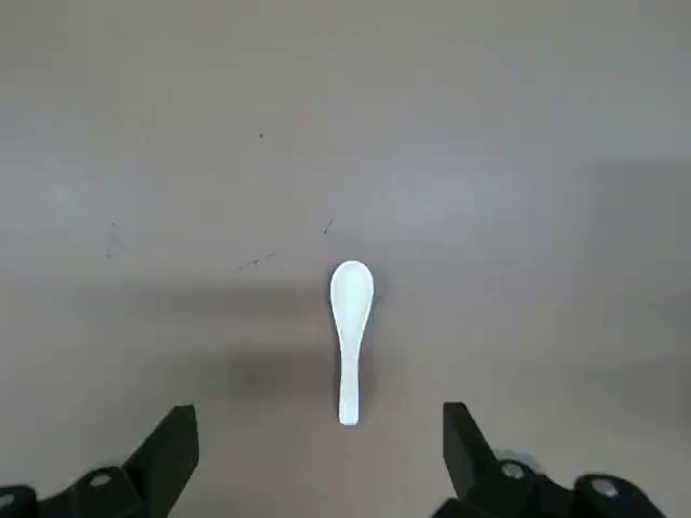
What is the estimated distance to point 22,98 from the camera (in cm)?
35.6

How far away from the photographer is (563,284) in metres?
0.354

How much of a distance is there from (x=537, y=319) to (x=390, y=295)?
127 mm

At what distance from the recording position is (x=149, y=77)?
0.354 metres

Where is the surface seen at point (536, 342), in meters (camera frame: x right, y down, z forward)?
(0.162, 0.070, 0.356)

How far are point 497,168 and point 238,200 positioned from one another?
222 millimetres

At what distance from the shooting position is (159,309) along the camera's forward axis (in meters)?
0.360

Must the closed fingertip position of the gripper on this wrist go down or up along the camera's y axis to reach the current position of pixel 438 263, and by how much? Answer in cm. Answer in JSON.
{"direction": "up", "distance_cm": 5.2}

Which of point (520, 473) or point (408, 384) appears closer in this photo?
point (520, 473)

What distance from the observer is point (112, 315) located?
0.361 meters

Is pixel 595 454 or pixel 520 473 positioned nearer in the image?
pixel 520 473

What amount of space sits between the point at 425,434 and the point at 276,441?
5.10 inches

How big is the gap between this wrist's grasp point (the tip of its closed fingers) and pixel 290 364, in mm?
213

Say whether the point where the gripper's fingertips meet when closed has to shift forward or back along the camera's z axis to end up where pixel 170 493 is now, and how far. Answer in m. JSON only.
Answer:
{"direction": "back", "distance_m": 0.037}

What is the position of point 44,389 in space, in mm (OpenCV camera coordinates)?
(-265, 112, 363)

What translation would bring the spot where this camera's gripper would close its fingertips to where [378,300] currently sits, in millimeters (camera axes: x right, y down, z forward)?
(36, -20, 204)

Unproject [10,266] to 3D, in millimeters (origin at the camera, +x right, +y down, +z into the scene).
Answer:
(-293, 4, 361)

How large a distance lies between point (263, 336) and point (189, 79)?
0.751 feet

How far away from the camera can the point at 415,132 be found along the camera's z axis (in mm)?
352

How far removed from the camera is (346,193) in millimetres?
357

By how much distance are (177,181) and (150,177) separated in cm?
2.4

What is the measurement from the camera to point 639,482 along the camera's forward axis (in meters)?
0.357

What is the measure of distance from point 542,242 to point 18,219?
1.478 ft

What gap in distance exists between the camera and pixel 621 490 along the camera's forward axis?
0.086 meters
